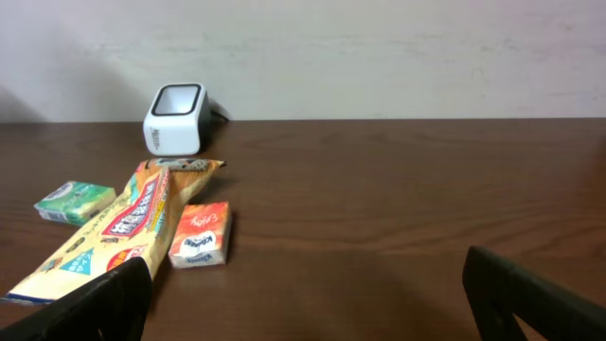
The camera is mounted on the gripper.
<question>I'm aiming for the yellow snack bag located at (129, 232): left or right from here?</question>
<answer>left</answer>
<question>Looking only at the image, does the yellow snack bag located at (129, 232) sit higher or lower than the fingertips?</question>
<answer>higher</answer>
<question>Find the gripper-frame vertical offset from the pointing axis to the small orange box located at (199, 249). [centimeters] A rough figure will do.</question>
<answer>down by 12</answer>
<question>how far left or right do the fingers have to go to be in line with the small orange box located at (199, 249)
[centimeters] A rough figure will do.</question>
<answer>left by 10</answer>
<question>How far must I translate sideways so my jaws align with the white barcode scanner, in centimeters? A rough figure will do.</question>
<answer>left by 19</answer>
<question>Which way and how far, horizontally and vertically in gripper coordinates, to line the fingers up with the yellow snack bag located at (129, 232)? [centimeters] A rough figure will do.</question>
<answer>left by 17; down by 11</answer>
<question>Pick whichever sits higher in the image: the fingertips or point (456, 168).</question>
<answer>point (456, 168)</answer>
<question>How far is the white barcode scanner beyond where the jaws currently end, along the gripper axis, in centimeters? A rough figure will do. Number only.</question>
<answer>39</answer>
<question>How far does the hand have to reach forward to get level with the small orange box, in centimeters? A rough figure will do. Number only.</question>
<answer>16</answer>
